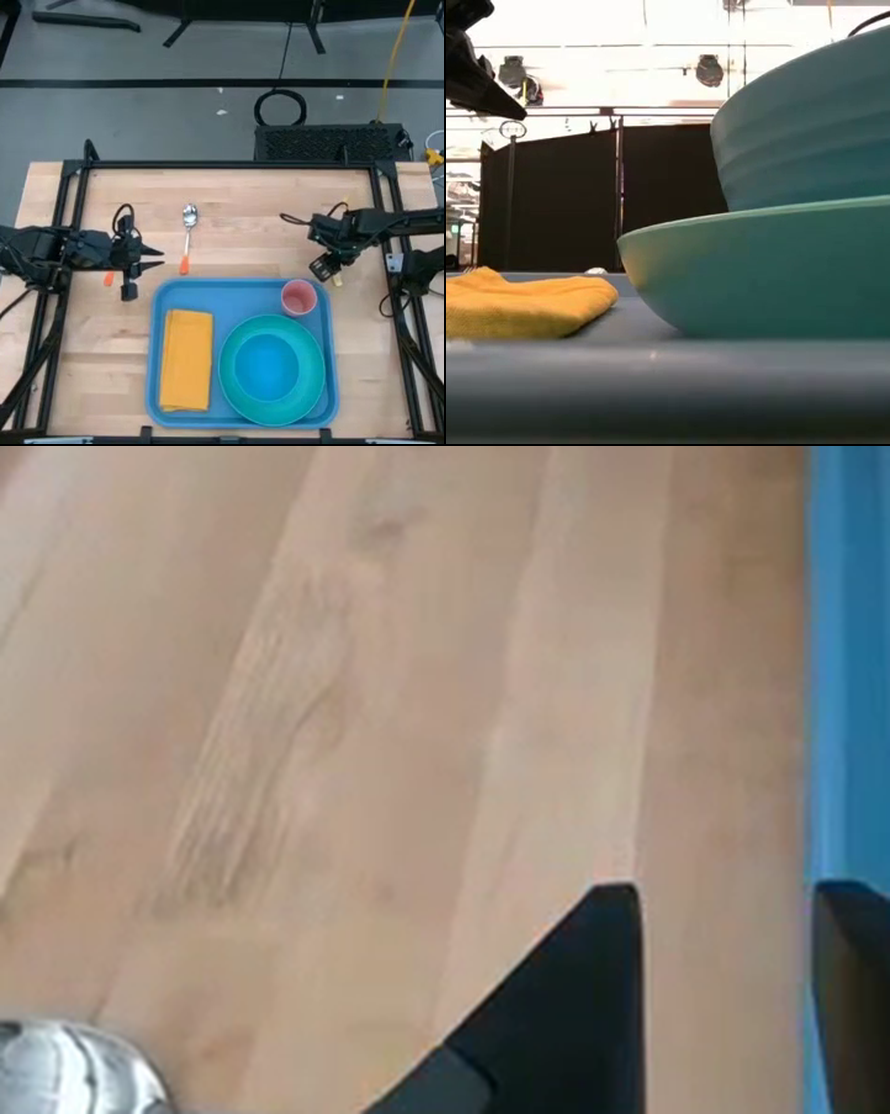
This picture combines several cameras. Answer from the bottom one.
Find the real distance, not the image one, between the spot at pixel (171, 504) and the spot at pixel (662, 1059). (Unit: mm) 314 millimetres.
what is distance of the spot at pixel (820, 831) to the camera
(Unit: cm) 30.5 centimetres.
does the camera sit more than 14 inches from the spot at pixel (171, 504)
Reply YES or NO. YES.
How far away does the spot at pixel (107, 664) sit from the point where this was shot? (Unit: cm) 44.9 centimetres.
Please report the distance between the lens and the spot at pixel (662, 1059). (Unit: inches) 11.8 inches.
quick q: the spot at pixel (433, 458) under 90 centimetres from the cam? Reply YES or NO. YES.
